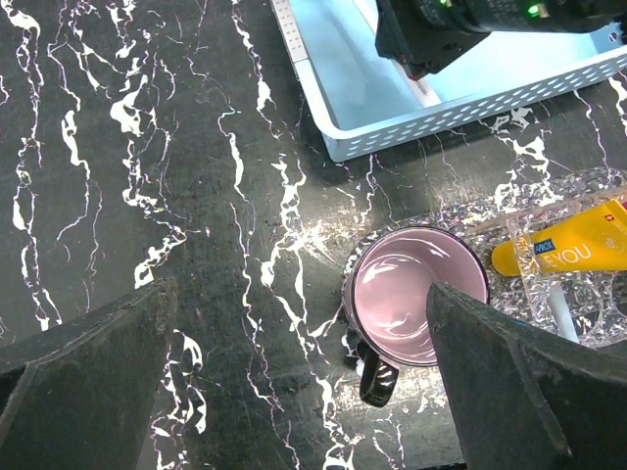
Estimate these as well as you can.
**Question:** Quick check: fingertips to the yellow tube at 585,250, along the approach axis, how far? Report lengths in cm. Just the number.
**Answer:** 7.1

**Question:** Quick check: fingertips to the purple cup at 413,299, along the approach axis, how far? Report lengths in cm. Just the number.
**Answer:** 10.1

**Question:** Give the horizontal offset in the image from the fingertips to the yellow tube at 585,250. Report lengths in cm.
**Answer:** right: 16.6

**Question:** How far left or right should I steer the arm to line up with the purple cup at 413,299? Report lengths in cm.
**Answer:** right: 8.9

